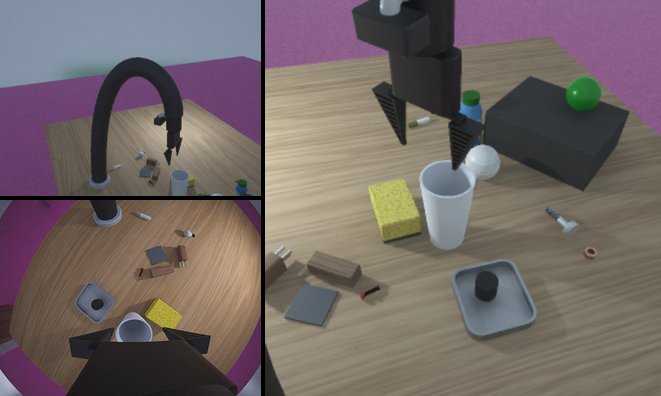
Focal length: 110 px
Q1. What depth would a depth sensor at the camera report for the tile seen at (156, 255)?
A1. 30.6 centimeters.

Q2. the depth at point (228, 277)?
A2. 31.3 centimeters.

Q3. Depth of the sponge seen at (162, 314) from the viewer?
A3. 28.1 centimeters.

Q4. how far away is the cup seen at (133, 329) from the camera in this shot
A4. 30.8 centimeters.

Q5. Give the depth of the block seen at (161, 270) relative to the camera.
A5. 29.0 centimeters.

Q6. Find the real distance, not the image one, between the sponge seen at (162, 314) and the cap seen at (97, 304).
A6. 17.0 centimeters.

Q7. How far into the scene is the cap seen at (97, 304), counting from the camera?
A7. 28.9 centimeters.

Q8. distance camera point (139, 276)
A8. 30.6 centimeters.

